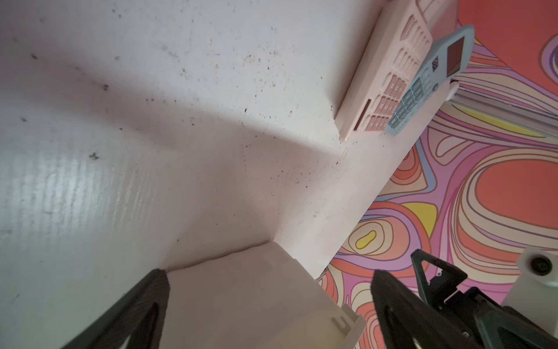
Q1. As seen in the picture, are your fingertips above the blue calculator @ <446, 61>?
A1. no

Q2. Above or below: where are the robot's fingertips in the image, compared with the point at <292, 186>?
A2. below

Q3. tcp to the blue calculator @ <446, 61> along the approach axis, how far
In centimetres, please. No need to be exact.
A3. 26

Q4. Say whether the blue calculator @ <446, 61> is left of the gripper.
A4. no

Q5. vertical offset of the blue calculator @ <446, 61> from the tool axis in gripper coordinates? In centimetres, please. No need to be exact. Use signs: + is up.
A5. 9

